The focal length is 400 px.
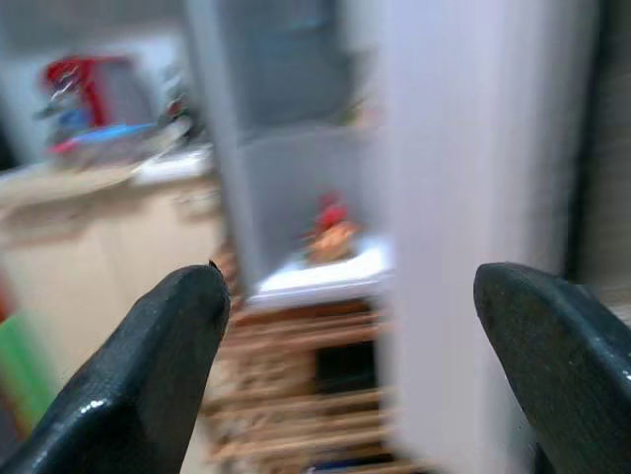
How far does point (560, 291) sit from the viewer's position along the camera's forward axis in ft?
0.245

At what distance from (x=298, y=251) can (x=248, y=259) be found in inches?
5.55

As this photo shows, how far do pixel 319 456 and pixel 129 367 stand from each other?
2.855 feet

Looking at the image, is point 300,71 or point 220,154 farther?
point 300,71

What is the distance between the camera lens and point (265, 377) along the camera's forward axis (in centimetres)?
84.5

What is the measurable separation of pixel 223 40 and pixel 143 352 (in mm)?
499

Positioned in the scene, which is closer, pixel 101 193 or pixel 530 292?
pixel 530 292

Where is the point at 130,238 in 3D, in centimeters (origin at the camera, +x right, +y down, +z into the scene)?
(-44.8, 0.2, 95.5)

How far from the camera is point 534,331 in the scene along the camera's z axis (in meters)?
0.078

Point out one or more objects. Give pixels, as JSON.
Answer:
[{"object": "white door shelf", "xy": [325, 279]}]

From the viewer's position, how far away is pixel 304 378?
84.2cm

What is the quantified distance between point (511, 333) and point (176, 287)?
71 mm

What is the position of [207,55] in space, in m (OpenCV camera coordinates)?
(-0.130, -0.212, 0.467)

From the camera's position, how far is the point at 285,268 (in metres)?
0.666

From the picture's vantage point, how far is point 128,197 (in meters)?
0.914

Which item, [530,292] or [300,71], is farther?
[300,71]

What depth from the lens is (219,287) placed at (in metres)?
0.098

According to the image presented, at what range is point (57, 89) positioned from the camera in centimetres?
104.3
